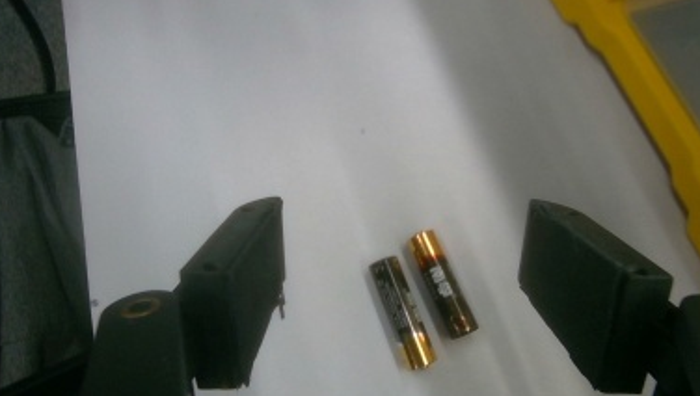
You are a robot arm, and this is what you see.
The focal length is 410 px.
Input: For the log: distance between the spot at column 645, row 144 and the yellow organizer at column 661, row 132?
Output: 0.6 inches
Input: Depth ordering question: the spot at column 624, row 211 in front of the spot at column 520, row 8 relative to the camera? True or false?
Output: true
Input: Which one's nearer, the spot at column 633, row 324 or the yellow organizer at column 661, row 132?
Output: the spot at column 633, row 324
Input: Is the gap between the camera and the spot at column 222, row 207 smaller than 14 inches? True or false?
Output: true
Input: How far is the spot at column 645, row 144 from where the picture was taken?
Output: 8.6 inches
